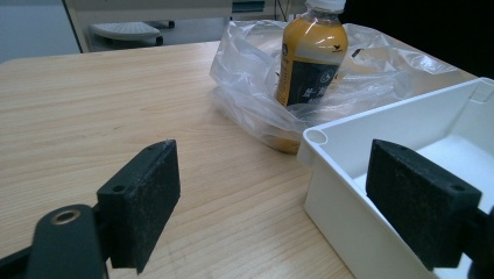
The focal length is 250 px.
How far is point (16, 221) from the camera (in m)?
0.201
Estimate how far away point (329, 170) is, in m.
0.177
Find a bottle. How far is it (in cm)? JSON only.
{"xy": [315, 45], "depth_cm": 20.6}
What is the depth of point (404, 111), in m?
0.250
